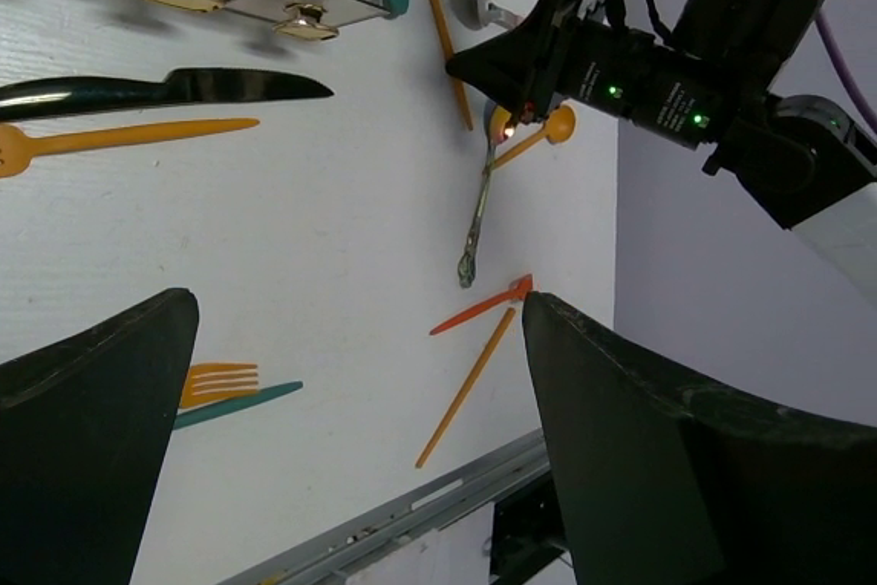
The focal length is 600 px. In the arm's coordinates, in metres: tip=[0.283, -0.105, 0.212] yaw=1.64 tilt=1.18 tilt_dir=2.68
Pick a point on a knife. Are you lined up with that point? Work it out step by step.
Knife: pixel (72, 94)
Spot straight below the gripper: (40, 282)
Gap right in the image: about 0.009 m
Gap up in the image: about 0.089 m
Image right, in the arm's axes = (cos(yaw), sin(yaw)) = (cos(1.64), sin(1.64)) = (-0.069, 0.998)
Image up, in the arm's axes = (-sin(yaw), cos(yaw)) = (-0.998, -0.069)
Move = gap right * image right + gap up * image up = 0.009 * (-0.069, 0.998) + 0.089 * (-0.998, -0.069) = (-0.089, 0.003) m
New position = tip + move = (0.283, -0.105) + (-0.089, 0.003) = (0.194, -0.102) m
Distance to move = sqrt((-0.089)^2 + 0.003^2) = 0.089 m
Lined up (within 0.02 m)? 0.089 >= 0.02, so no
